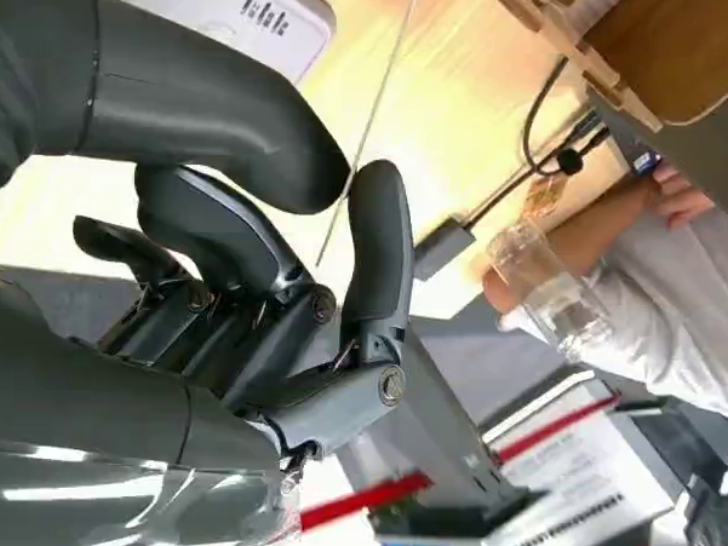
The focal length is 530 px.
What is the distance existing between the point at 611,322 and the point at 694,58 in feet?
1.177

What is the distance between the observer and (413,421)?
4.719 ft

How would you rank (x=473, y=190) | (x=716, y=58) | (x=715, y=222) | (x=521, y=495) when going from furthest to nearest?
(x=521, y=495)
(x=715, y=222)
(x=473, y=190)
(x=716, y=58)

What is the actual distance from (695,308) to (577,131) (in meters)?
0.284

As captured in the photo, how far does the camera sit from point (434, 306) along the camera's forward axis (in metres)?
0.647

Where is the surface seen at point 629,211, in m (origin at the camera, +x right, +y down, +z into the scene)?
(0.310, -0.072, 0.618)

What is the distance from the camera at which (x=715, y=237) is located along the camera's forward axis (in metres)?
0.599

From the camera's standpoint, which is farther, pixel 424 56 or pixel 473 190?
pixel 473 190

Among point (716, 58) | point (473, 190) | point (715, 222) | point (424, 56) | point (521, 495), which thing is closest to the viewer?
point (716, 58)

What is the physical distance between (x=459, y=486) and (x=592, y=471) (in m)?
4.534

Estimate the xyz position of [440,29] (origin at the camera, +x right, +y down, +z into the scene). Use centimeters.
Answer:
(4.4, -14.0, 30.2)

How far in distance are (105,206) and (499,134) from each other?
29.2cm

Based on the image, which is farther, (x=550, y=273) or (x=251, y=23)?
(x=550, y=273)

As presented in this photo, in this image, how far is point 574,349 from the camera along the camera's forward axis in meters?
0.527

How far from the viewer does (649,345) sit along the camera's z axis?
579mm

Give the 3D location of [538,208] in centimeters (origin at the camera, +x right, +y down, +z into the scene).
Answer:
(18.6, -6.9, 56.5)

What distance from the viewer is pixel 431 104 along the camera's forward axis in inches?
13.80

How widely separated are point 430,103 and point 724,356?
0.462 metres

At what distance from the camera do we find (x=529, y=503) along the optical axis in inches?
53.57

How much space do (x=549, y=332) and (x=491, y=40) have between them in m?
0.316

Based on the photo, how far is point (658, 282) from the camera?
1.982ft

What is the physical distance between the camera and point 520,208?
21.35 inches
